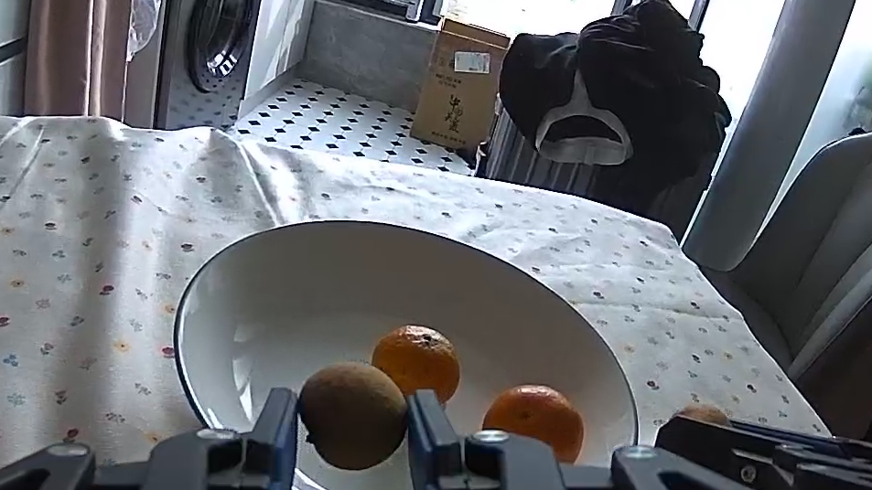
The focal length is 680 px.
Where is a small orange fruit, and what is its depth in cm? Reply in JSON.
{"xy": [411, 354], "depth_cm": 28.9}
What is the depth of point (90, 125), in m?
0.477
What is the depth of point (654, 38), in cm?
114.7
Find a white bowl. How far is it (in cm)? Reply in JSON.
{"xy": [289, 300], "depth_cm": 33.0}
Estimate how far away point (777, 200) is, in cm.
116.7
